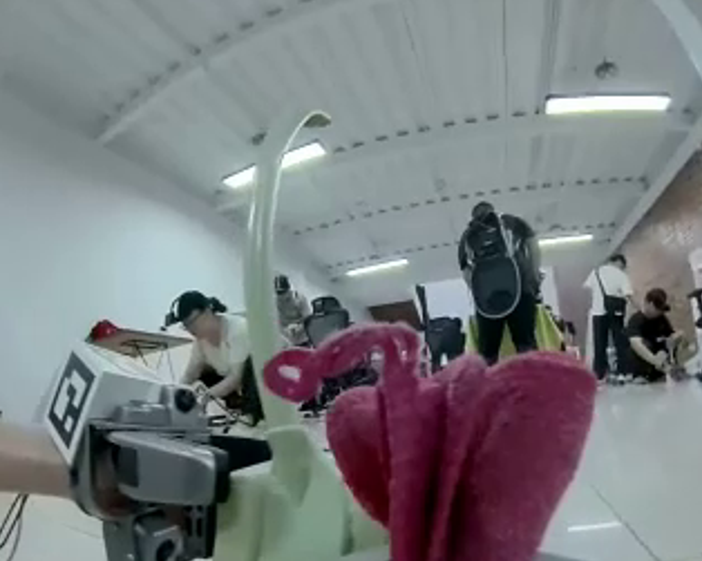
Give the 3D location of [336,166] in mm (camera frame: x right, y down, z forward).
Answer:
(-193, -1314, 4074)

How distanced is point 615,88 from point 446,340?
353.6cm

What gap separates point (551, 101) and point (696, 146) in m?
1.80

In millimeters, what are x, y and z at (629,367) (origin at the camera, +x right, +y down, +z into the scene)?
(2552, 686, 2358)

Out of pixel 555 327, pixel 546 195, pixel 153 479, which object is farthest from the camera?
pixel 546 195

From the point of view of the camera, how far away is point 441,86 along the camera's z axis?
10.097ft

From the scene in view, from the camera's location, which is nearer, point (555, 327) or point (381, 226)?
point (555, 327)

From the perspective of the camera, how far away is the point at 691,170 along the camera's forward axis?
254.6 cm

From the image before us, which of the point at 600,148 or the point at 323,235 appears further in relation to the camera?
the point at 323,235

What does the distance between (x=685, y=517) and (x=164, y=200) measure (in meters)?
4.65

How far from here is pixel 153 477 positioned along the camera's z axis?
0.15m

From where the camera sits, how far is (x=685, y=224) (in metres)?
2.74

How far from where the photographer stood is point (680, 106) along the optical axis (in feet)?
8.00

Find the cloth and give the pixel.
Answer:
(463, 477)

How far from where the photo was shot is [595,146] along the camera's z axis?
134.42 inches

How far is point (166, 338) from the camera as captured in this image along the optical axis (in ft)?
8.22

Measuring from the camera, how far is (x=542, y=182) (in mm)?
4252

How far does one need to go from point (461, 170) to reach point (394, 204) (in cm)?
114.8

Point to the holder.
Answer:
[276,512]
